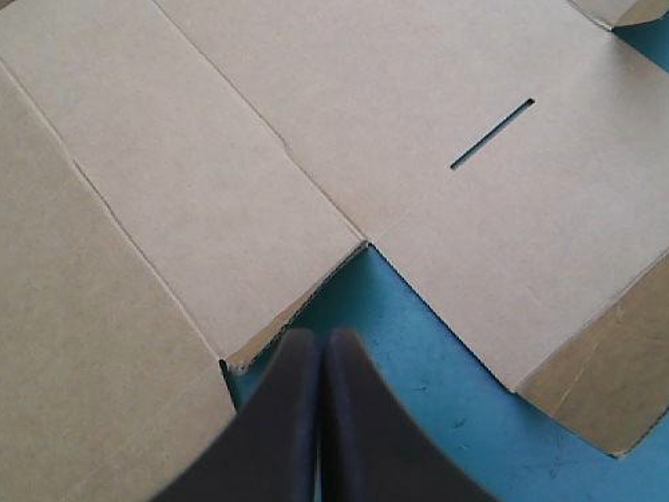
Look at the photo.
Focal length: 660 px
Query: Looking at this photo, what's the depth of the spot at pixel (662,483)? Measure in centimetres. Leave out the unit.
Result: 31.8
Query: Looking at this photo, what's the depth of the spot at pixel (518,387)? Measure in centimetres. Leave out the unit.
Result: 33.3
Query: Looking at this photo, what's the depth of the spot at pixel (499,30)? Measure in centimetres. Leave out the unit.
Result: 38.5
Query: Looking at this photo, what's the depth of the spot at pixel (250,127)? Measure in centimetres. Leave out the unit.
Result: 38.8
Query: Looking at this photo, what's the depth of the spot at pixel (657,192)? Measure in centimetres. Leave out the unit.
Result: 34.9
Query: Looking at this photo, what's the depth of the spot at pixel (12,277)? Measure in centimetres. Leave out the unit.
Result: 38.1
